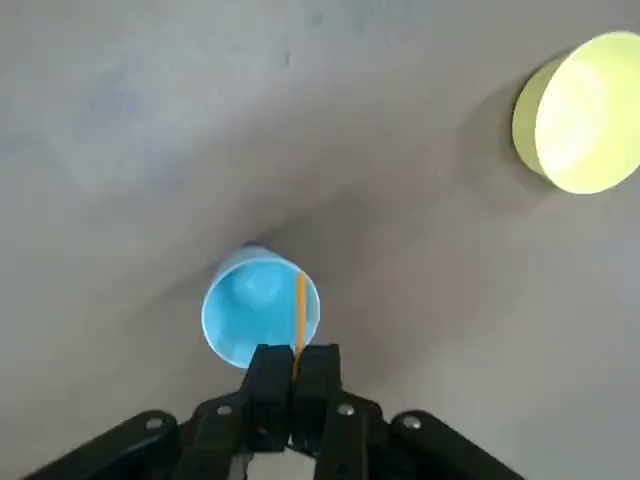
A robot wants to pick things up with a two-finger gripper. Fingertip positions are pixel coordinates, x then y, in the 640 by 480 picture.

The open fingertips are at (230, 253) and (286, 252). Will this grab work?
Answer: No

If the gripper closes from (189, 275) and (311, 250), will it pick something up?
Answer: No

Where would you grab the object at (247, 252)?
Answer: [[245, 240], [255, 275]]

